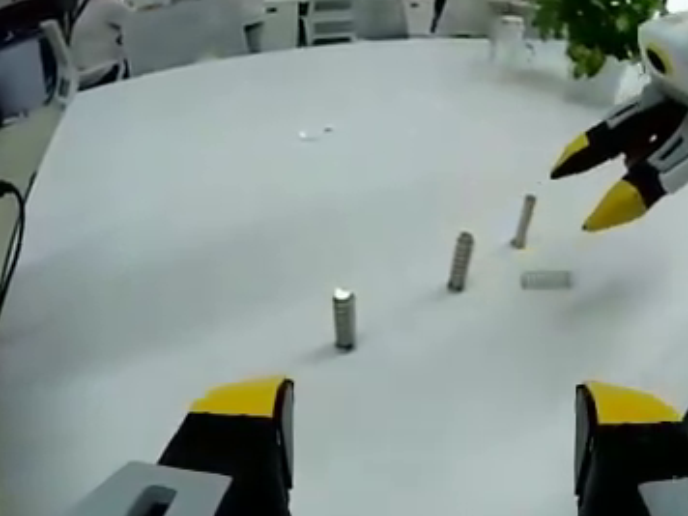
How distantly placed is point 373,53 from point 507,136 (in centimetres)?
61.6

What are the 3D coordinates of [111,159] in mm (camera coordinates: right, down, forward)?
(-382, -137, 568)

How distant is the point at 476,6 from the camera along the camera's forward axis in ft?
4.561

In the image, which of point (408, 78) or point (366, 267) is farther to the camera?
point (408, 78)

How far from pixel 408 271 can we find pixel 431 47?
1046mm

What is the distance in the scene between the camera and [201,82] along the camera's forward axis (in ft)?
2.817

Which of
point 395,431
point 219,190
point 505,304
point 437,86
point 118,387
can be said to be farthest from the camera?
point 437,86

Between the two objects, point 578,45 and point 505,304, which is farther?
point 578,45

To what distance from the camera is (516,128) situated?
0.640 meters

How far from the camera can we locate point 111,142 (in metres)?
0.617

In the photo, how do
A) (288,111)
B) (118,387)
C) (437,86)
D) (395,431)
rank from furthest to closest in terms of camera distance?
(437,86) → (288,111) → (118,387) → (395,431)

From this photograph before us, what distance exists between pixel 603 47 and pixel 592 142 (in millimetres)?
628

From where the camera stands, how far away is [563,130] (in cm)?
63.8

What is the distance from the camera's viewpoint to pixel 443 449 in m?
0.244

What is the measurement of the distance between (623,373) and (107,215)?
56.9cm

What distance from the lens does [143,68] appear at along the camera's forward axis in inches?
41.87

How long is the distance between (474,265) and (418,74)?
0.669 m

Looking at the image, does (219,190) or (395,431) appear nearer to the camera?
(395,431)

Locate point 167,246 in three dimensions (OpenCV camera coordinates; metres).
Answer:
(-0.190, -0.007, 0.409)

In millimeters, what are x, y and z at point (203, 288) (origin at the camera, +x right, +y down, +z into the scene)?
(-130, 31, 364)

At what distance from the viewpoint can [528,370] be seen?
0.929 ft

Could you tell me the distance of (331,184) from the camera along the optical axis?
496 millimetres

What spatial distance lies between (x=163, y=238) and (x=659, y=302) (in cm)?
52.0
